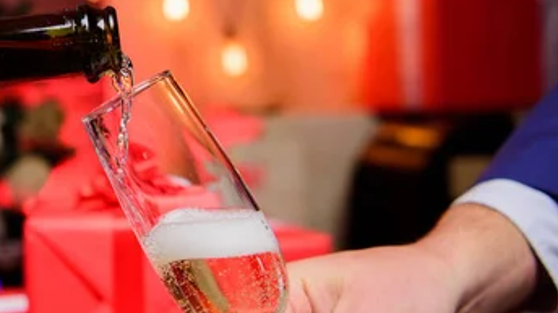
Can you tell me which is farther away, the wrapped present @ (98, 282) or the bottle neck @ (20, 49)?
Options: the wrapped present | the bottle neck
the wrapped present
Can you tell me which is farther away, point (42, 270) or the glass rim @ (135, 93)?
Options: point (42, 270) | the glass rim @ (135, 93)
point (42, 270)
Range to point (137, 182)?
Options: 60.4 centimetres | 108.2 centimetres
60.4 centimetres
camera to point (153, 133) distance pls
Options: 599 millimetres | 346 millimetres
599 millimetres
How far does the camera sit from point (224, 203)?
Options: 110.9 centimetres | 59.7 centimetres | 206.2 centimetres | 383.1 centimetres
59.7 centimetres
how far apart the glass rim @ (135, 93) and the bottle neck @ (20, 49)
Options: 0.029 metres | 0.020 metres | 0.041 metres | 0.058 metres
0.058 metres
